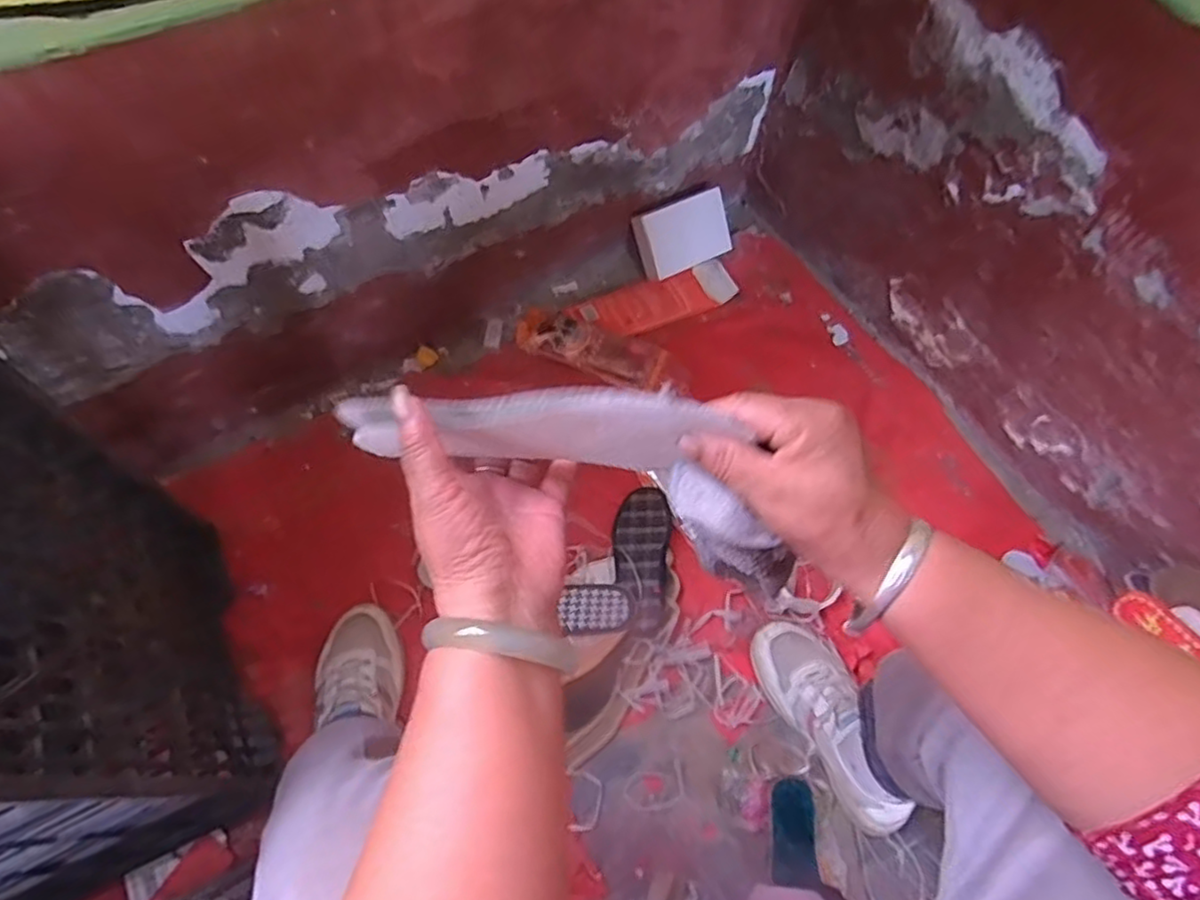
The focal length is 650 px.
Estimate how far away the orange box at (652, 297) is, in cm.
104.1
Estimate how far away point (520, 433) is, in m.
0.350
